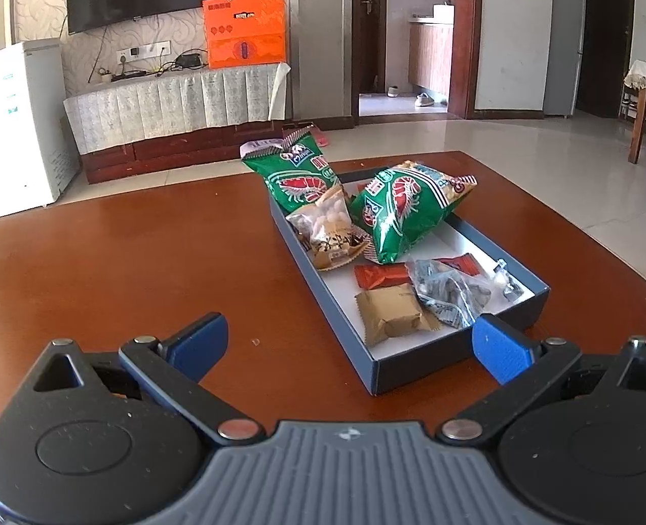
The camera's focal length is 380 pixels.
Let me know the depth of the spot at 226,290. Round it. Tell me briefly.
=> The spot at 226,290 sits about 37 cm away.
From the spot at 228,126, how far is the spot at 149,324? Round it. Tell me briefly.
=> Best guess: 177 cm.
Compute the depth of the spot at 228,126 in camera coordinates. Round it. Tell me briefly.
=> The spot at 228,126 sits about 189 cm away.
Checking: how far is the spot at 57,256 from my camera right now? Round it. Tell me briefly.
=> The depth is 42 cm.
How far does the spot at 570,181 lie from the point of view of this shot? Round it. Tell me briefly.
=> Roughly 169 cm.
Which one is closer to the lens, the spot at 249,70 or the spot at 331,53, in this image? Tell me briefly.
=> Should be the spot at 249,70.
